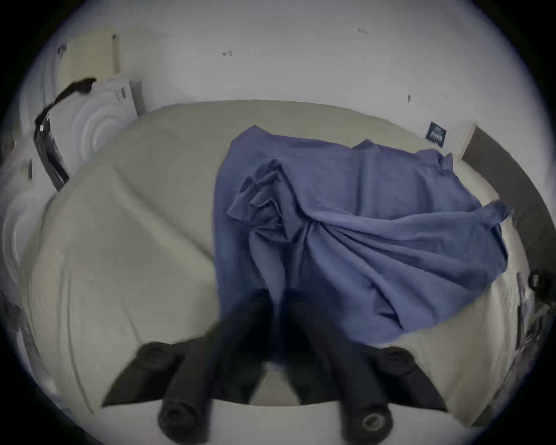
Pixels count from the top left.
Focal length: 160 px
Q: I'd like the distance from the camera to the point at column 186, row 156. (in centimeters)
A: 22.5
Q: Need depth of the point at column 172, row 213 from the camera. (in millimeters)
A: 151
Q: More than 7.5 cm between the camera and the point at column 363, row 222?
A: Yes
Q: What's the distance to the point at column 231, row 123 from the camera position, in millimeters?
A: 334
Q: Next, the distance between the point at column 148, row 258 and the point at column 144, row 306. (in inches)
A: 1.8
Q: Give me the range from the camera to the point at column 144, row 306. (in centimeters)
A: 9.2
